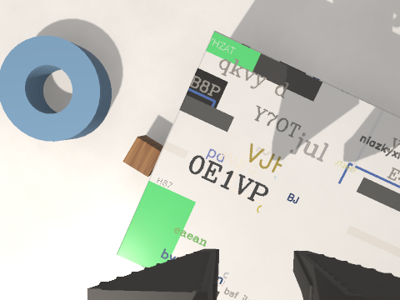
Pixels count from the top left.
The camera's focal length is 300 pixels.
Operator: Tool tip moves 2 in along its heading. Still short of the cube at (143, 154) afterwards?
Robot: yes
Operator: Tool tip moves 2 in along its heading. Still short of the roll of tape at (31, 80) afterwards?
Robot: yes
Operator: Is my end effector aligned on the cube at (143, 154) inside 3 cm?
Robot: no
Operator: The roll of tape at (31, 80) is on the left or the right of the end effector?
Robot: left
